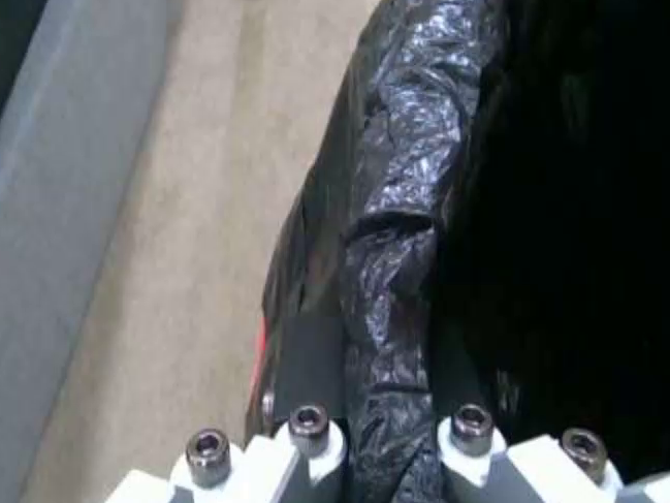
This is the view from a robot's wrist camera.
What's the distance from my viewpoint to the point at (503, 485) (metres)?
0.084 metres
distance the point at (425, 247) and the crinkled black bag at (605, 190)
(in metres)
0.115 metres
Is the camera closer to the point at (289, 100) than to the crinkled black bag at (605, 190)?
nope
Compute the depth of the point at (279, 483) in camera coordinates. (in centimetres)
8.2 centimetres
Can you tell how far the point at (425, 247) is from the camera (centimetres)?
11.0 centimetres
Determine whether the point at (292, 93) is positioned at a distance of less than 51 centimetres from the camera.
nope
